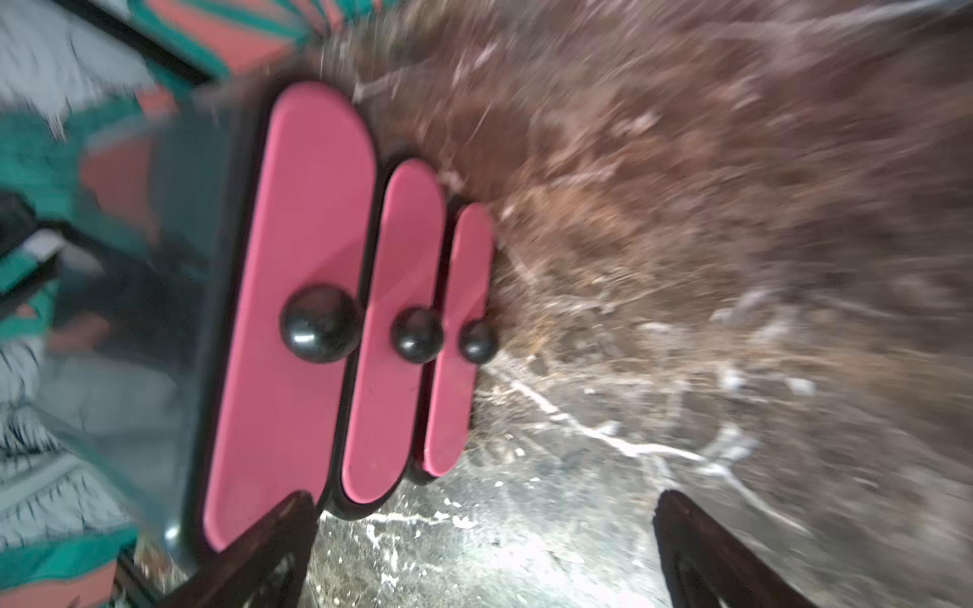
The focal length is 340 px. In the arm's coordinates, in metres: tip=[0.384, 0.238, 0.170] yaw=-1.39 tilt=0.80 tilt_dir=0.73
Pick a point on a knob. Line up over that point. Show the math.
Knob: pixel (322, 313)
Where the gripper would land: (593, 436)
Error right in the picture ≈ -0.067 m
Error up in the picture ≈ 0.056 m
Picture right, in the arm's axes = (cos(yaw), sin(yaw)) = (cos(-1.39), sin(-1.39)) = (0.180, -0.984)
Picture up, in the arm's axes = (-sin(yaw), cos(yaw)) = (0.984, 0.180)
Move = error right × picture right + error up × picture up = -0.067 × (0.180, -0.984) + 0.056 × (0.984, 0.180) = (0.043, 0.076) m
New position = tip + move = (0.384, 0.238) + (0.043, 0.076) = (0.427, 0.314) m
Length of the move = √(0.043² + 0.076²) = 0.087 m
Lined up already (within 0.02 m)? 0.087 ≥ 0.02, so no
